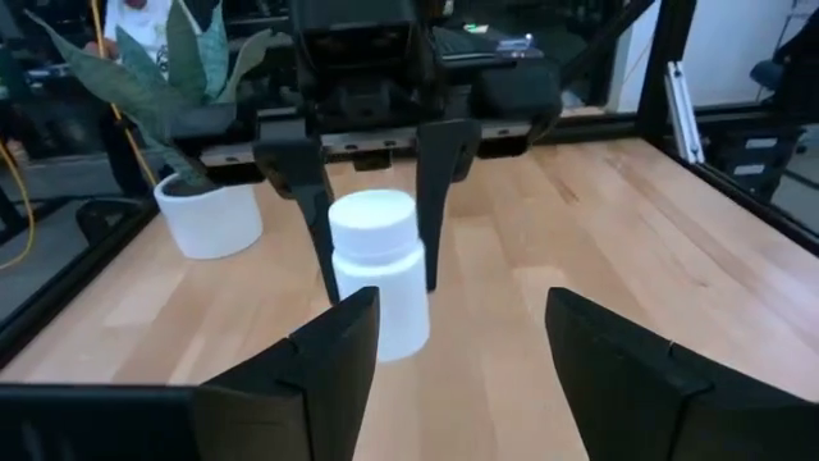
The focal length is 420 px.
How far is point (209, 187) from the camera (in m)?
0.43
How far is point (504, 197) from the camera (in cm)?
51.7
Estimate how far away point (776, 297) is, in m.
0.34
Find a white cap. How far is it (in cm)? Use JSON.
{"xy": [374, 222], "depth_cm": 15.9}
